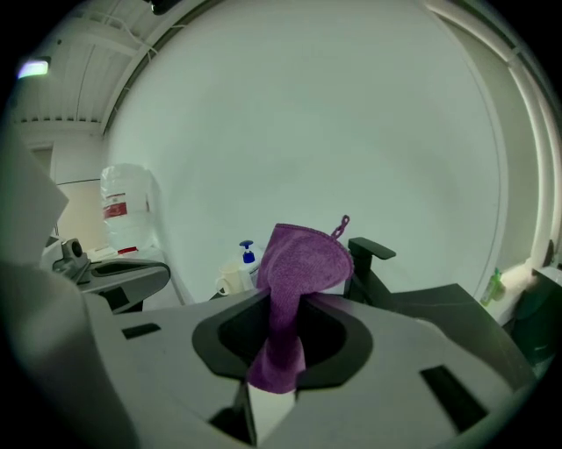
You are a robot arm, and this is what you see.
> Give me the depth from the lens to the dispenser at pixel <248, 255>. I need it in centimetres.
approximately 34.4 cm
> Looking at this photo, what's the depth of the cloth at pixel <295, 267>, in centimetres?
approximately 9.8 cm
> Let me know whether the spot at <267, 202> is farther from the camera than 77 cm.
nope
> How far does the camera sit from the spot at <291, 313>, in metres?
approximately 0.094 m
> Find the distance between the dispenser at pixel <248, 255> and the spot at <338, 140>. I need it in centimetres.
approximately 36.4 cm
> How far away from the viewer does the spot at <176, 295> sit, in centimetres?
approximately 62.3 cm
